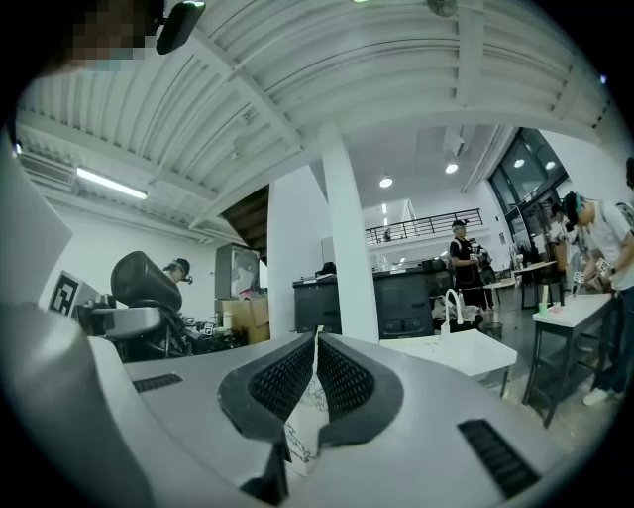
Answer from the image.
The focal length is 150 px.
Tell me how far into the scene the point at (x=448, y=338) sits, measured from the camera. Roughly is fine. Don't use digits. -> two feet
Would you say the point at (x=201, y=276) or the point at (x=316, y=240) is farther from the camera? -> the point at (x=201, y=276)
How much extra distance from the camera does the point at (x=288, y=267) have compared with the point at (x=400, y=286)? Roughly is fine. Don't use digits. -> two feet
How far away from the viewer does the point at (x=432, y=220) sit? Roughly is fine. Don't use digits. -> seventeen feet
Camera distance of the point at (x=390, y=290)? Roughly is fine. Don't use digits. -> four feet
